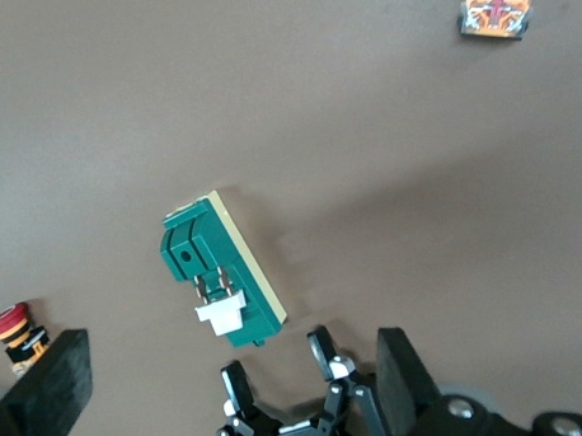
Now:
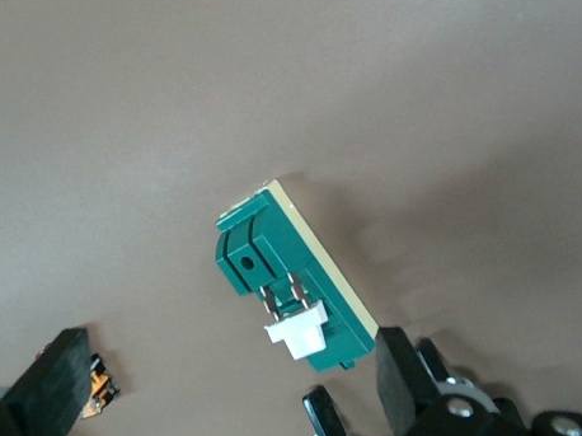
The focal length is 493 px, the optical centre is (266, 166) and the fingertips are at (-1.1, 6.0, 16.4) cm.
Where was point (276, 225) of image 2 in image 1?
[212, 228]
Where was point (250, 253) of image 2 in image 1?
[189, 248]
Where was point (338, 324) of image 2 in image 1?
[254, 310]
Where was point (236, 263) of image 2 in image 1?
[177, 256]
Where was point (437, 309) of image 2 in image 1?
[334, 302]
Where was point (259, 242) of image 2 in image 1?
[197, 240]
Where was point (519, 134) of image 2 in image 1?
[402, 172]
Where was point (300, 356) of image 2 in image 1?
[221, 333]
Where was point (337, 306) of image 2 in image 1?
[254, 296]
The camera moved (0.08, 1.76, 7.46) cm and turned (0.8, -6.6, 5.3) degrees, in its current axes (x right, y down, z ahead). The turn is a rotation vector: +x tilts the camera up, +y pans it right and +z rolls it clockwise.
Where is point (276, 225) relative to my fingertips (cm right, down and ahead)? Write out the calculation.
In image 1: (212, 228)
Lens distortion: small
Without the rotation = (212, 228) rotated by (-0.8, 6.6, -5.3) degrees = (275, 237)
Shift in y = 237 − 225 = 12 px
Pixels from centre = 237 − 166 = 71 px
Depth = (focal length × move down − pixels from centre × move ahead) ÷ shift = (493 × 1.76 − 71 × 7.46) ÷ 12 = (867.68 − 529.66) ÷ 12 = 338.02 ÷ 12 = 28.2 cm
Right of the camera = (x − centre x) × depth ÷ focal length = (276 − 266) × 28.2 ÷ 493 = 0.6 cm
Down from the camera = (y − centre y) × depth ÷ focal length = (225 − 166) × 28.2 ÷ 493 = 3.4 cm
Offset = (right, down, depth) − fingertips = (0.6, 3.4, 28.2) − (-1.1, 6.0, 16.4) = (1.7, -2.6, 11.8) cm
Between the fingers? no
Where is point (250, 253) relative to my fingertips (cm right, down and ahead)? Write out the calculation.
In image 1: (189, 248)
Lens distortion: small
Without the rotation = (189, 248) rotated by (-0.8, 6.6, -5.3) degrees = (254, 258)
Shift in y = 258 − 253 = 5 px, too small to triangulate
Depth ≈ 28.4 cm
Right of the camera = (x − centre x) × depth ÷ focal length = (250 − 266) × 28.4 ÷ 493 = -0.9 cm
Down from the camera = (y − centre y) × depth ÷ focal length = (253 − 166) × 28.4 ÷ 493 = 5.0 cm
Offset = (right, down, depth) − fingertips = (-0.9, 5.0, 28.4) − (-1.1, 6.0, 16.4) = (0.2, -1.0, 12.0) cm
Between the fingers? no
